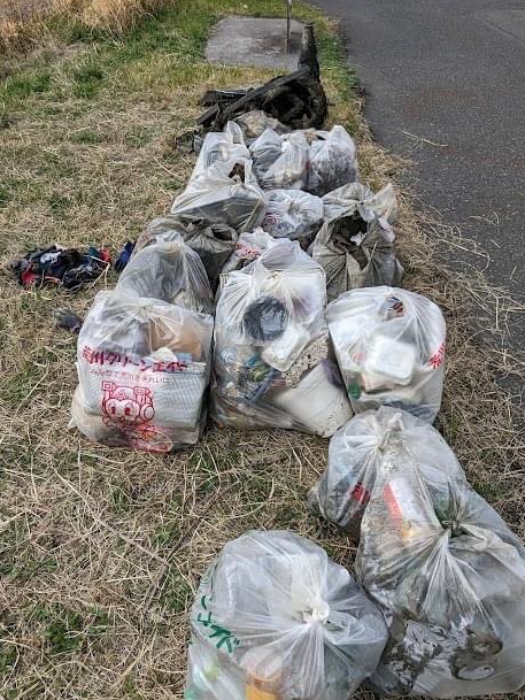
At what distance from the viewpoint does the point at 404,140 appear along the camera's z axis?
13.2 feet

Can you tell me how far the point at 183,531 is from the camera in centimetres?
171

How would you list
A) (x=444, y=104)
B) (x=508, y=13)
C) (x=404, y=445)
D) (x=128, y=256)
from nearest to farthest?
(x=404, y=445) → (x=128, y=256) → (x=444, y=104) → (x=508, y=13)

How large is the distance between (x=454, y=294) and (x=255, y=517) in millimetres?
1435

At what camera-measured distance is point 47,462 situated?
1913mm

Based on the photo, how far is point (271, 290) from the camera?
72.6 inches

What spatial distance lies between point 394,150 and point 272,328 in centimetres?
263

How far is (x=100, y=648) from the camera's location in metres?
1.48

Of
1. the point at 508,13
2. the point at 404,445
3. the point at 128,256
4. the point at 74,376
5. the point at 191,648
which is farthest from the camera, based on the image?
the point at 508,13

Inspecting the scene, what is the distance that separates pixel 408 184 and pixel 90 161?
6.78 feet

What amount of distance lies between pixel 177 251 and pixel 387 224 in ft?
3.01

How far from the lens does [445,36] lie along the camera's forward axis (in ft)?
21.4

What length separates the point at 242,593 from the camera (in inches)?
47.3

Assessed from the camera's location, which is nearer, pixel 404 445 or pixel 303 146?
pixel 404 445

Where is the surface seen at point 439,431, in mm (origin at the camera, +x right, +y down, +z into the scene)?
(604, 274, 1943)

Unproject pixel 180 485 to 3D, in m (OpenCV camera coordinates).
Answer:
(-0.25, 0.41, 1.82)

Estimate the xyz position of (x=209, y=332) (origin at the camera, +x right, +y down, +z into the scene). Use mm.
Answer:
(-170, -60, 1886)

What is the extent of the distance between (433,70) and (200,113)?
2.63 meters

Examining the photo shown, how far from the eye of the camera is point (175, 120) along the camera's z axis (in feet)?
13.9

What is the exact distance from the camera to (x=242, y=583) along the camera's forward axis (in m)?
1.22

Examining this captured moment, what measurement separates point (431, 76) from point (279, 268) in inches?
171
